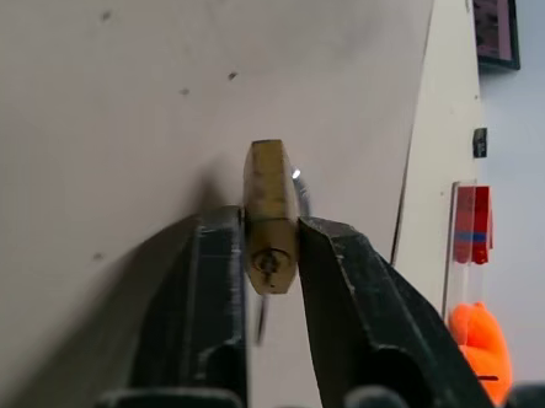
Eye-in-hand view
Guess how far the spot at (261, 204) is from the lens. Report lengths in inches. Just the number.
4.2

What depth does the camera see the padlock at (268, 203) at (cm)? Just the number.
10.8

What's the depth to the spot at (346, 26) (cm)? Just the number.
19.2

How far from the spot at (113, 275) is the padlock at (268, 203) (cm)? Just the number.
3.9

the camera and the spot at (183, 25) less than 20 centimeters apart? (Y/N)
Y.

